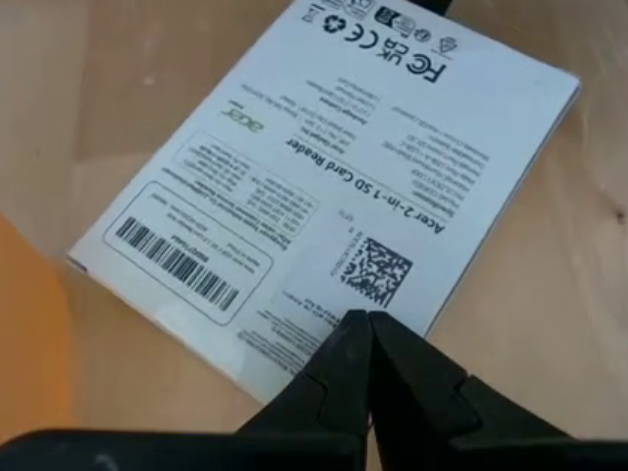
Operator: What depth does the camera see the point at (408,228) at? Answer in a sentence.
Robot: From where the picture was taken, the point at (408,228) is about 118 mm away.
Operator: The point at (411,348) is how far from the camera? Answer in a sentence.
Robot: Seen from the camera, the point at (411,348) lies at a depth of 84 mm.
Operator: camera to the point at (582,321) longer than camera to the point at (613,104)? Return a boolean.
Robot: false
